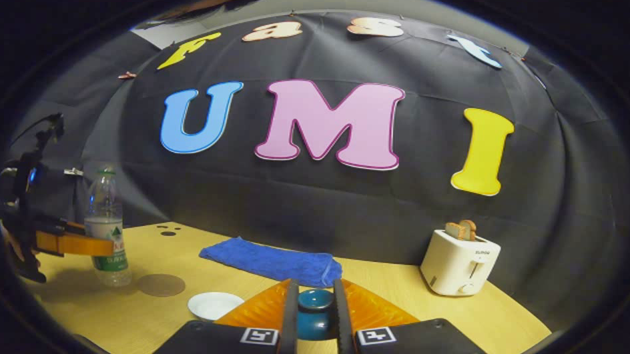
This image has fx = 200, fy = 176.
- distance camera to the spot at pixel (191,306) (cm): 18.7
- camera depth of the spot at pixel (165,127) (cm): 58.1
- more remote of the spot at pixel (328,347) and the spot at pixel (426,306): spot at pixel (426,306)
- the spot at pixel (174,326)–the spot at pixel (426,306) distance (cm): 45.8
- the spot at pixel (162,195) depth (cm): 61.1
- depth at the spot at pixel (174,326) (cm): 14.1
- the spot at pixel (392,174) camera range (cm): 47.3
